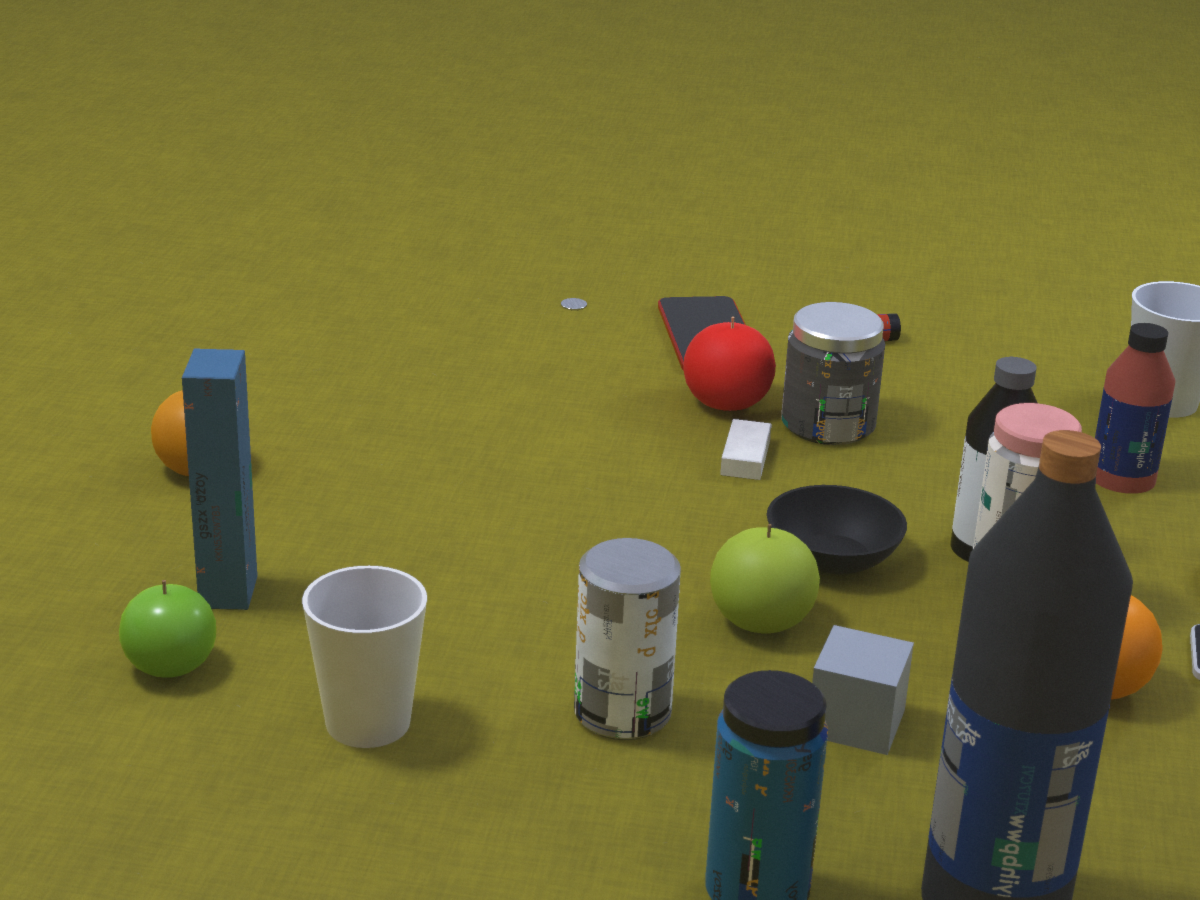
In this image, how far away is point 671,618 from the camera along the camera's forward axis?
1274mm

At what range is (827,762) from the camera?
50.88 inches

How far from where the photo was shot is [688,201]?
7.176ft

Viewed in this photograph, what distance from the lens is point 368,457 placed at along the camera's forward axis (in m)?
1.638

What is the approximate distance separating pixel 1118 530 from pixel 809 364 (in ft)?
0.942

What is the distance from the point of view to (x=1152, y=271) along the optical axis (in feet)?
6.744

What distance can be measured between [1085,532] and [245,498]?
628mm

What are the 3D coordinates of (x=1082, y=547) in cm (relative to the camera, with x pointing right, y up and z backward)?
(25.4, -5.1, -103.1)

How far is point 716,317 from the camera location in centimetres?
189.3

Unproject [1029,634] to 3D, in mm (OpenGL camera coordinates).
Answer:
(228, -98, -1041)

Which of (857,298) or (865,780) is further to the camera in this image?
(857,298)

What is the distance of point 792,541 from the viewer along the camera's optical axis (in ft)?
4.608

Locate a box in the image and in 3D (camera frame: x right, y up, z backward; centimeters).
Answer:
(220, 476), at (-26.6, -1.9, -137.5)

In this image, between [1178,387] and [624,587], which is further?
[1178,387]

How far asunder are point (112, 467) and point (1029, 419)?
29.00 inches

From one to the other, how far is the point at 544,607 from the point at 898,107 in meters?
1.270

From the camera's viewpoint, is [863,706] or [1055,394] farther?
[1055,394]

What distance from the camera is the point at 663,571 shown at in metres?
1.264
